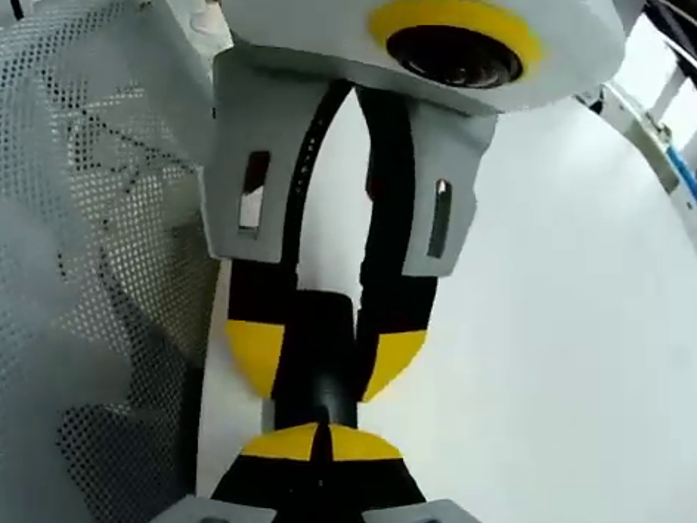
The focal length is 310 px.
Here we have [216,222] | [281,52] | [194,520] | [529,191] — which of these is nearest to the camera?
[194,520]

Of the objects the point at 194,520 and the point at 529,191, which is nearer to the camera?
the point at 194,520

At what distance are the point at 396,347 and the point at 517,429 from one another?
0.112 m

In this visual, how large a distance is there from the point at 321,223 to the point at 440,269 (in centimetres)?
9.8

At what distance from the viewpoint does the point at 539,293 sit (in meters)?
0.208

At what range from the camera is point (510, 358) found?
175 millimetres

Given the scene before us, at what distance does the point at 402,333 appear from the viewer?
12.4 cm

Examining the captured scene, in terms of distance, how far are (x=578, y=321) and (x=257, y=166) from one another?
0.261 metres

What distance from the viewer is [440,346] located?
6.66 inches

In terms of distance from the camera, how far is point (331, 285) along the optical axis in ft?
0.561

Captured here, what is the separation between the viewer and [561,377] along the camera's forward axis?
6.98 inches

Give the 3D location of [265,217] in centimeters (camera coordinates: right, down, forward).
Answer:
(-2.5, -1.3, 9.2)

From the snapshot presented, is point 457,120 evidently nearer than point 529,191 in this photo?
Yes

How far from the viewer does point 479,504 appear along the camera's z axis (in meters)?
0.126

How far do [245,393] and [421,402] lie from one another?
0.091m

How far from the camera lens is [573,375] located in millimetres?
180

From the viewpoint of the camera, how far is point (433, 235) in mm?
109

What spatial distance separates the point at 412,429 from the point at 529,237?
0.187 metres

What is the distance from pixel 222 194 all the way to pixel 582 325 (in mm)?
275

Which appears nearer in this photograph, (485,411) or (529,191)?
(485,411)

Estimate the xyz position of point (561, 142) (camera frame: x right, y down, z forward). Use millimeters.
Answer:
(336, -185, 376)

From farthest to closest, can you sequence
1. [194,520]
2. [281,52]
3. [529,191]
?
[529,191]
[281,52]
[194,520]

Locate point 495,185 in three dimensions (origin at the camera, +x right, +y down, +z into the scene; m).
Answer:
(0.135, -0.070, 0.258)
